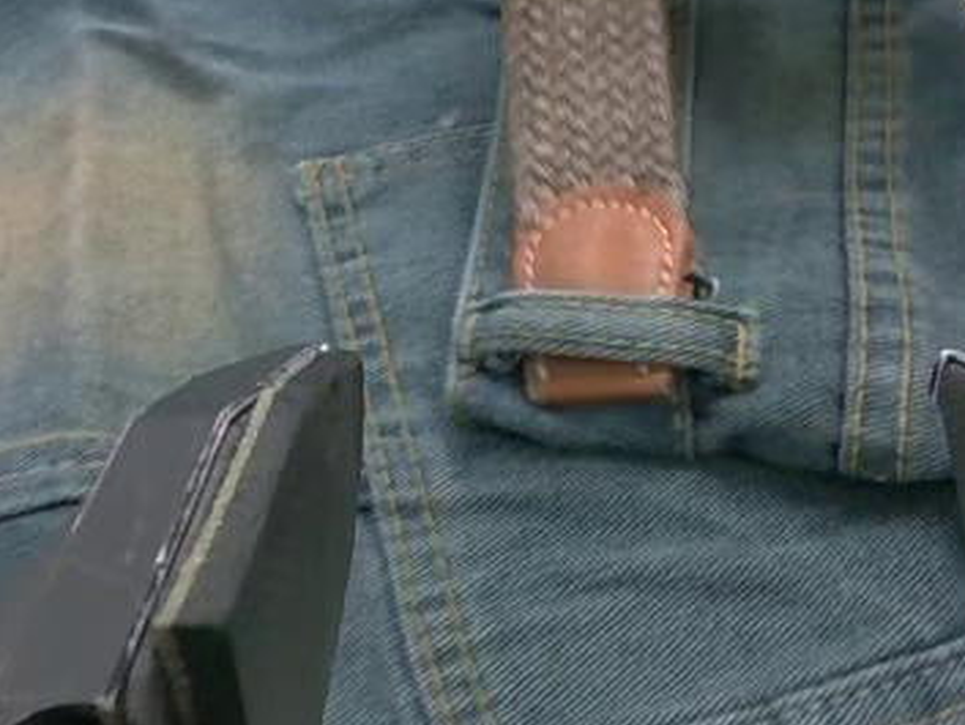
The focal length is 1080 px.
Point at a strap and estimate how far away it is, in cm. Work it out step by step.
Pixel: (602, 225)
Endpoints: (505, 15), (666, 9)
Size in the image = √((666 - 505)² + (15 - 9)²) = 161 px
Real size ≈ 3.1 cm
Distance = focal length × real size / size in the image = 1080 × 3.1 / 161 = 20.8 cm
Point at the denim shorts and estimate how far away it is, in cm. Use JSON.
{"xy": [91, 47], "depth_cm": 25.5}
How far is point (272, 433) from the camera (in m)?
0.072
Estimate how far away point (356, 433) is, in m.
0.091
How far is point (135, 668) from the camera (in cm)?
5.5
